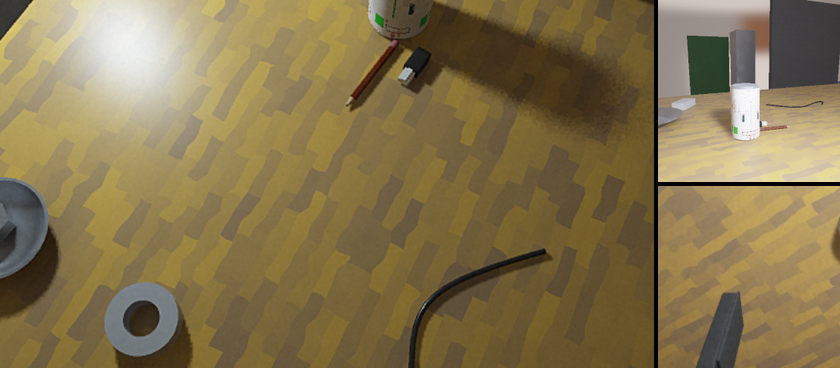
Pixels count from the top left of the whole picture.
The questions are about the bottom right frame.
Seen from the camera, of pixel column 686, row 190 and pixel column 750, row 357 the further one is pixel column 750, row 357.
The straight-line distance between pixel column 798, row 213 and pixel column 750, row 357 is 244 millimetres.
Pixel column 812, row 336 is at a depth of 535 millimetres.
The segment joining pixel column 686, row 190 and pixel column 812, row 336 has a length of 276 millimetres.
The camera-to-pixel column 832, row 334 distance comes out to 531 millimetres.
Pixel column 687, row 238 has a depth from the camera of 469 millimetres.
